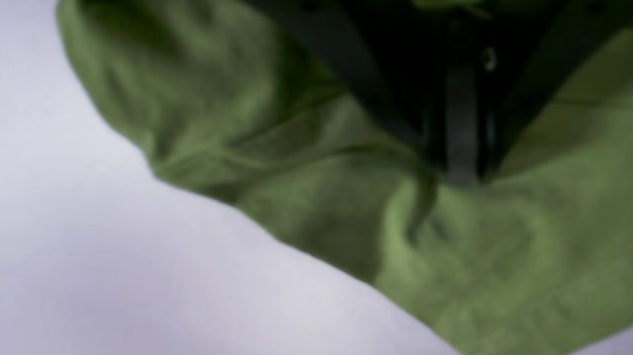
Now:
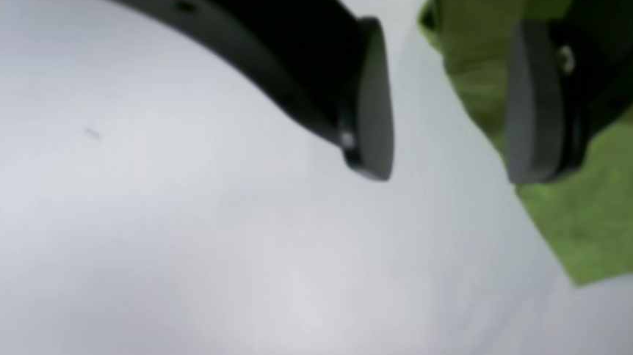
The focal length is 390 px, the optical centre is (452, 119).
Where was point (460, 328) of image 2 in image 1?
out of view
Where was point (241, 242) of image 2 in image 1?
out of view
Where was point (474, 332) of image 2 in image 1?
out of view
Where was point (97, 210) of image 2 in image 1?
out of view
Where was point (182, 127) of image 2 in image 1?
out of view
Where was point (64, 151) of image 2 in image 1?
out of view
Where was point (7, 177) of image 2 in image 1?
out of view
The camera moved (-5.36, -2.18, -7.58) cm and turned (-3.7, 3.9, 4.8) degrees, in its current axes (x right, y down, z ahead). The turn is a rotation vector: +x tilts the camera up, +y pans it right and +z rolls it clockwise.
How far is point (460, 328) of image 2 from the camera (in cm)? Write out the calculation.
Same point in image 1: out of view, so can't triangulate
Depth ≈ 18.0 cm
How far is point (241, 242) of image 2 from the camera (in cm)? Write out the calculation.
Same point in image 1: out of view, so can't triangulate
Depth ≈ 16.7 cm
